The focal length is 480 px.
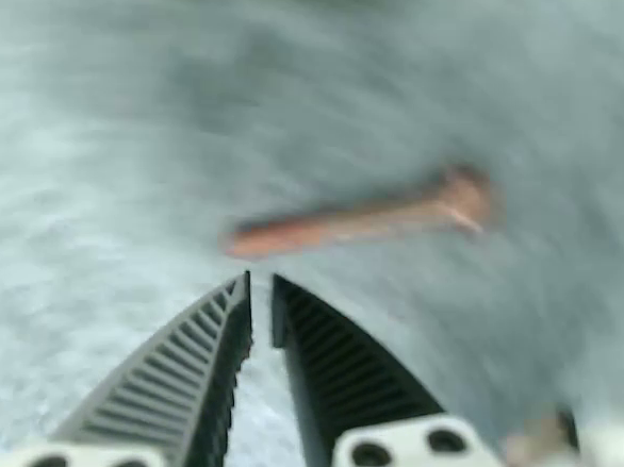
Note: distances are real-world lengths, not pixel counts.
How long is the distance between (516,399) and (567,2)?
0.127 metres

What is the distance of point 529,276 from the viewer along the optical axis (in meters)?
0.153

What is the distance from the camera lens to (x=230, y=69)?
133 millimetres

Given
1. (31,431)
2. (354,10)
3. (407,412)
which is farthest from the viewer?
(31,431)

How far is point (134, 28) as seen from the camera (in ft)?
0.425

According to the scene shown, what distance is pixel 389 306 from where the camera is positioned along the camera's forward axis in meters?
0.160

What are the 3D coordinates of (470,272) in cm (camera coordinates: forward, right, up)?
(15.4, 5.0, -1.3)

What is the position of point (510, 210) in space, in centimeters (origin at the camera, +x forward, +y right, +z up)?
(14.5, 5.9, 0.7)

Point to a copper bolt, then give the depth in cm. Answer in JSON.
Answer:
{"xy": [366, 220], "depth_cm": 14.7}

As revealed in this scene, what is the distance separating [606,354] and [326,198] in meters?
0.109

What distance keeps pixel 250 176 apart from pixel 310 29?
0.044 m

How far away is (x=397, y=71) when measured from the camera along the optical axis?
131 millimetres

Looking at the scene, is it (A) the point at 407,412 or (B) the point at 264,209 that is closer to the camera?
(A) the point at 407,412

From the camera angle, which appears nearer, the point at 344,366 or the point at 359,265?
the point at 344,366

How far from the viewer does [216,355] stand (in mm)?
99

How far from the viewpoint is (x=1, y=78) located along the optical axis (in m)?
0.136

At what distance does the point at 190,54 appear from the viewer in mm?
132
